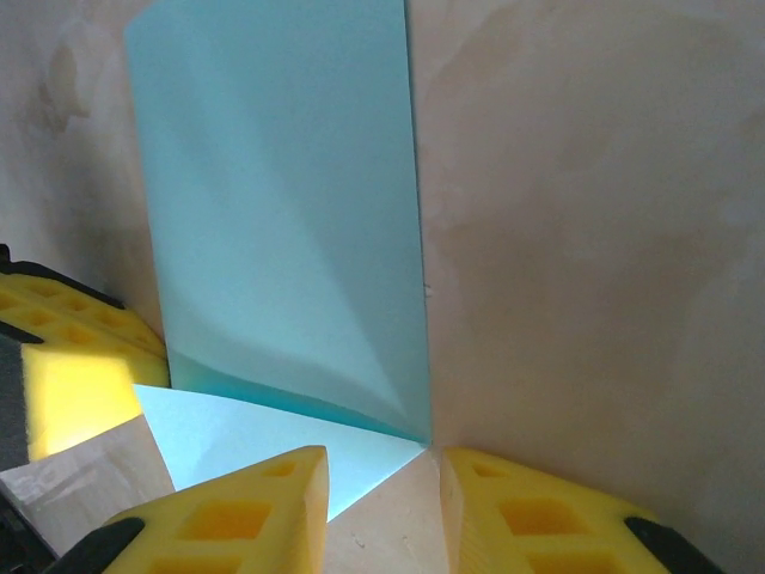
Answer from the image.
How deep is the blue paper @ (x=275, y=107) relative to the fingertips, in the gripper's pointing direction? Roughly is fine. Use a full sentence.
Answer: Ignoring sideways offset, the blue paper @ (x=275, y=107) is ahead of the fingertips along the gripper's axis by 4 cm.
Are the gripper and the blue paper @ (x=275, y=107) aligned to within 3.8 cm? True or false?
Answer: False.
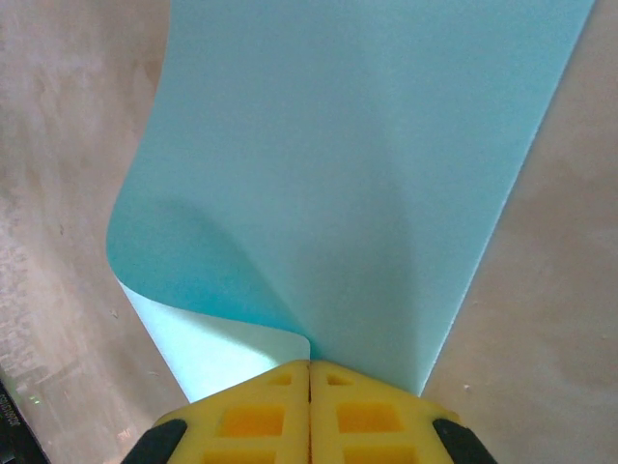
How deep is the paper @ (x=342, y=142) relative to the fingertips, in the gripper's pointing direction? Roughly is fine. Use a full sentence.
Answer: Ignoring sideways offset, the paper @ (x=342, y=142) is ahead of the fingertips along the gripper's axis by 1 cm.
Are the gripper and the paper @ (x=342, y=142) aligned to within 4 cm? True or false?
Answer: False.
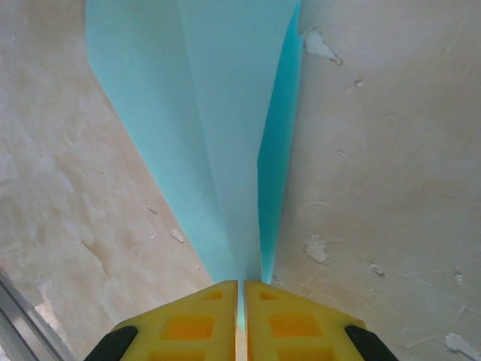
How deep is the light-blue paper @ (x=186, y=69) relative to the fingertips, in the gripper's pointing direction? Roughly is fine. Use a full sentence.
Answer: Ignoring sideways offset, the light-blue paper @ (x=186, y=69) is ahead of the fingertips along the gripper's axis by 4 cm.
